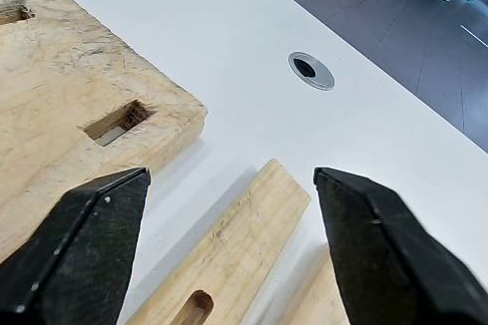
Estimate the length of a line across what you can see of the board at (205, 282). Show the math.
True span ≈ 3.4 cm
Endpoints: (181, 262), (243, 314)
Apparent span = √((243 − 181)² + (314 − 262)²) = 81 px
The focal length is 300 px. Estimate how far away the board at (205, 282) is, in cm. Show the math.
Depth = focal length × true span ÷ apparent span = 300 × 3.4 ÷ 81 = 12.6 cm
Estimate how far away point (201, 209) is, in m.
0.173
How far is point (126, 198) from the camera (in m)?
0.087
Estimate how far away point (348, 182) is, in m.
0.082
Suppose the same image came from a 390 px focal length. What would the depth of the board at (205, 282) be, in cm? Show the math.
Depth = focal length × true span ÷ apparent span = 390 × 3.4 ÷ 81 = 16.4 cm
